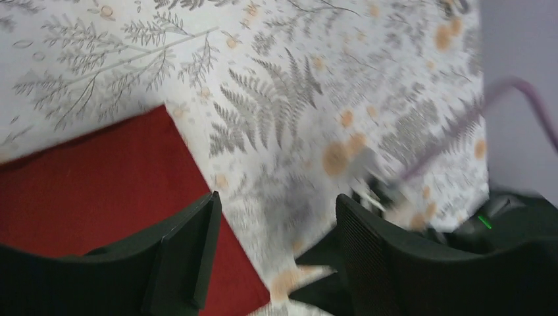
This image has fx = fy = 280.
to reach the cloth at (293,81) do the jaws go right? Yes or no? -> Yes.
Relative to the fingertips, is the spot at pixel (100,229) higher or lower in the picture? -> Lower.
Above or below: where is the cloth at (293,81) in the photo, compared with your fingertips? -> Above.
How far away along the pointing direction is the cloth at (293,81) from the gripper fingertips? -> Approx. 19.6 centimeters.
